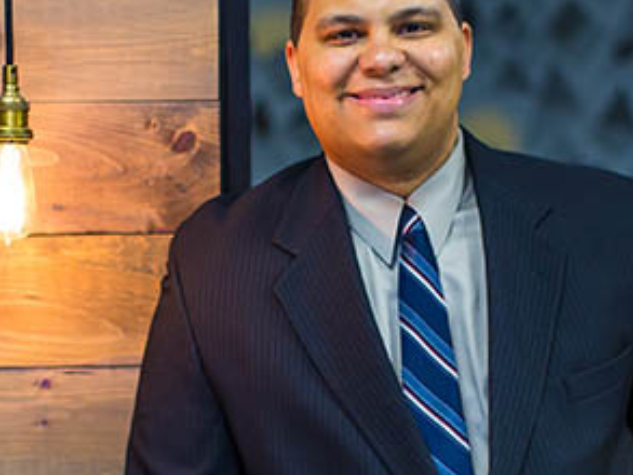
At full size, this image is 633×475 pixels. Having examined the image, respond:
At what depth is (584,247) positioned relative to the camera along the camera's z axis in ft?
6.11

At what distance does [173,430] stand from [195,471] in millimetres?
51

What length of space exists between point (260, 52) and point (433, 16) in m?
3.04

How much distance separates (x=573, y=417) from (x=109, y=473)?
70 cm

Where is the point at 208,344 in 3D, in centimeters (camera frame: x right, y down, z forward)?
(-12, 12, 183)

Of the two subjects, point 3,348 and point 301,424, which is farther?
point 3,348

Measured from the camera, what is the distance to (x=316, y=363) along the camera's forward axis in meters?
1.79

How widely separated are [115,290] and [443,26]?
2.10 ft

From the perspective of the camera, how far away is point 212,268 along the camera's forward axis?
6.14ft

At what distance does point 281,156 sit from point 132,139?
2648mm

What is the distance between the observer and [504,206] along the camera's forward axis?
1868mm

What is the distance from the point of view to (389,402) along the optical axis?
5.79 ft

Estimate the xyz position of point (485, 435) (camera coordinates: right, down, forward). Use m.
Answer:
(0.18, 0.21, 1.81)

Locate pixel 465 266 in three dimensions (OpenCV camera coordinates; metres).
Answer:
(0.17, 0.03, 1.88)

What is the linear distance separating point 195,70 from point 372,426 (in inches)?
24.8

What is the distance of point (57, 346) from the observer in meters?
2.20

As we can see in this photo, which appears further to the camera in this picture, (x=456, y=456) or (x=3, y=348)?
(x=3, y=348)

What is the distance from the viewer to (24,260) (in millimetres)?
2195

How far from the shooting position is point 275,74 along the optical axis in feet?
15.8

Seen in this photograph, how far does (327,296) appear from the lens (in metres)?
1.82

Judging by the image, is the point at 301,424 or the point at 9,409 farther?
the point at 9,409
